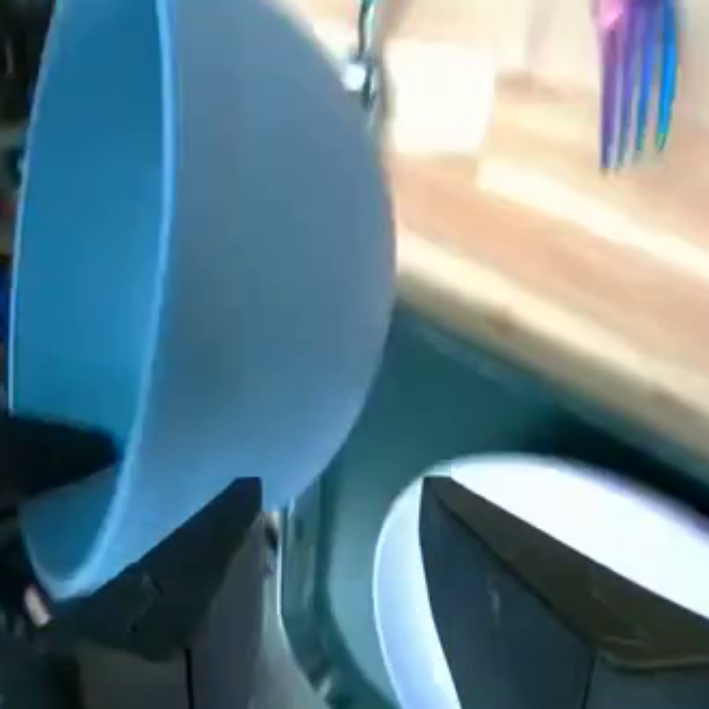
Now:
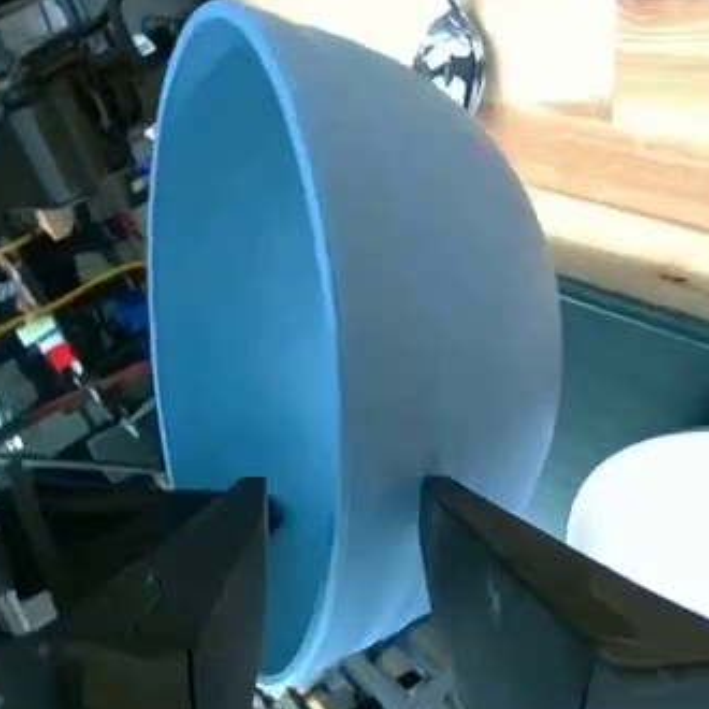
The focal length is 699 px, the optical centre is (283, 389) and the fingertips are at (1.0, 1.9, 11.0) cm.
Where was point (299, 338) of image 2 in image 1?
[143, 289]
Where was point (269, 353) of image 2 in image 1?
[119, 302]
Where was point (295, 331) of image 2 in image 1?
[141, 283]
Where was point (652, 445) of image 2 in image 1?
[461, 462]
